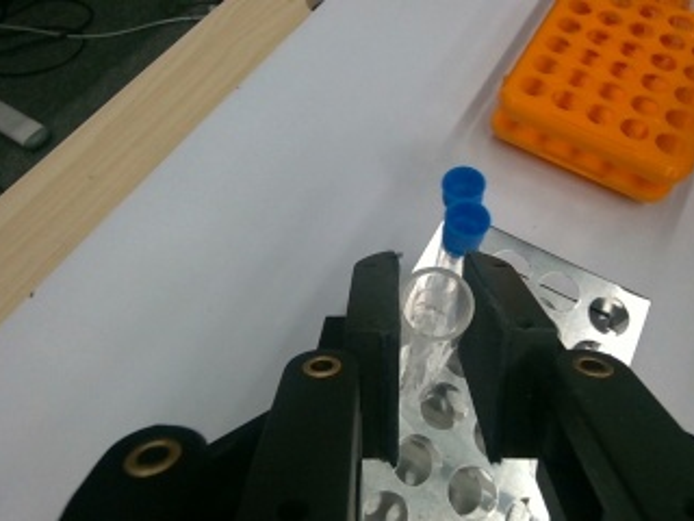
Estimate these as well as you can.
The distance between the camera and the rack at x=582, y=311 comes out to 19.9 cm.
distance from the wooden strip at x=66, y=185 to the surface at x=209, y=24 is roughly 19.0 cm
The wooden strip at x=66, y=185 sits 36.5 cm from the camera.
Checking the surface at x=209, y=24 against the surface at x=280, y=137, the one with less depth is the surface at x=280, y=137.
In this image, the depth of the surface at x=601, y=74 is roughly 29.1 cm.
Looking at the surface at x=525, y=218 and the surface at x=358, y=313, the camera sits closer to the surface at x=358, y=313.
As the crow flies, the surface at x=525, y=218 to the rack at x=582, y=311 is 11.7 cm.
